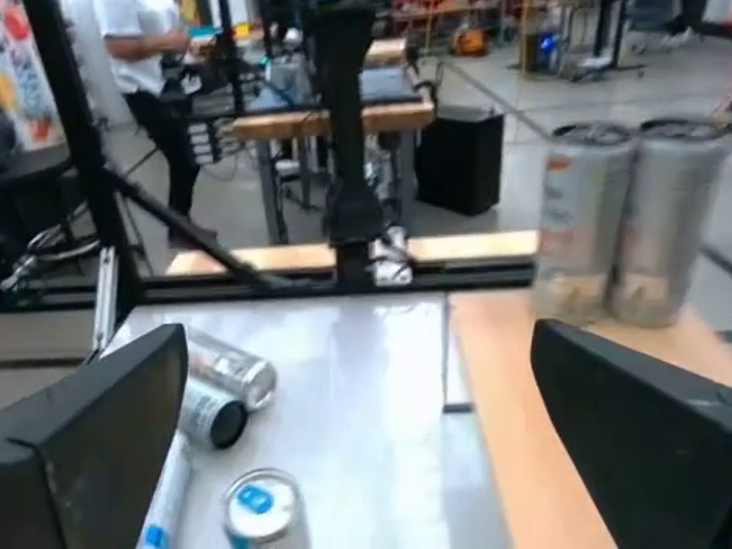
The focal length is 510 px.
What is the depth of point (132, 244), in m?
0.792
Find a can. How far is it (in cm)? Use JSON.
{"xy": [261, 499], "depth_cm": 32.5}
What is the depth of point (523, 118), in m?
4.278
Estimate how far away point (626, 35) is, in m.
5.338
